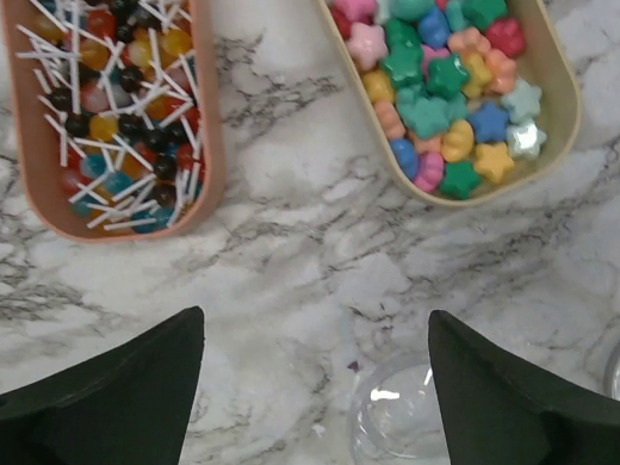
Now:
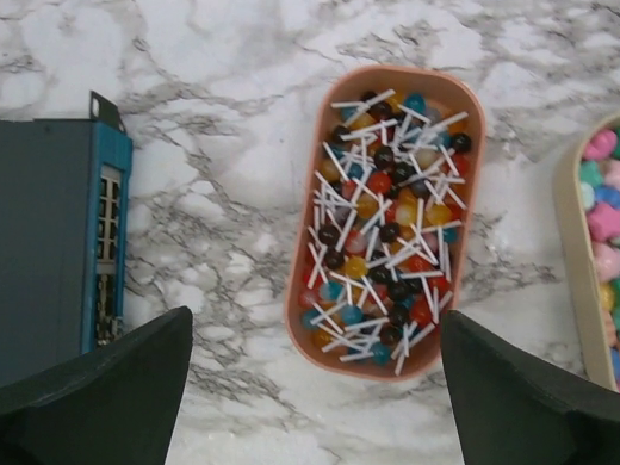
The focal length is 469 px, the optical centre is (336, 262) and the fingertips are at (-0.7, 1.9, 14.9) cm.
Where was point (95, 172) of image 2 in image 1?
out of view
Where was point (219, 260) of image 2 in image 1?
out of view
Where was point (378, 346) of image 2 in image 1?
[160, 211]
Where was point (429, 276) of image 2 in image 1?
[183, 112]
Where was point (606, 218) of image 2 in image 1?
out of view
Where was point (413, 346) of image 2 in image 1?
[190, 197]
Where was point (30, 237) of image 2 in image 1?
out of view
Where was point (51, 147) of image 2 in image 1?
out of view
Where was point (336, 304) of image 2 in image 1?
[99, 176]
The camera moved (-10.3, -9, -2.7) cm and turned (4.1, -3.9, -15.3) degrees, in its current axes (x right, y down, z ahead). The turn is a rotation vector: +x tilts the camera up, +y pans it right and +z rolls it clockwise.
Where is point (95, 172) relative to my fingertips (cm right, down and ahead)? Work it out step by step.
Match in image 1: out of view, so can't triangulate
Depth: about 30.1 cm
Right of the camera = (x - centre x) * depth / focal length = (95 - 336) * 30.1 / 469 = -15.5 cm
Down from the camera = (y - centre y) * depth / focal length = (172 - 262) * 30.1 / 469 = -5.8 cm
From the fingertips = (right, down, depth) - fingertips = (-15.5, -5.8, 30.1) - (-0.7, 1.9, 14.9) = (-14.8, -7.7, 15.2) cm
Between the fingers? no
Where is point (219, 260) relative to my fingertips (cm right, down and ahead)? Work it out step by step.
Match in image 1: out of view, so can't triangulate
Depth: about 33.6 cm
Right of the camera = (x - centre x) * depth / focal length = (219 - 336) * 33.6 / 469 = -8.4 cm
Down from the camera = (y - centre y) * depth / focal length = (260 - 262) * 33.6 / 469 = -0.1 cm
From the fingertips = (right, down, depth) - fingertips = (-8.4, -0.1, 33.6) - (-0.7, 1.9, 14.9) = (-7.7, -2.0, 18.7) cm
Between the fingers? no
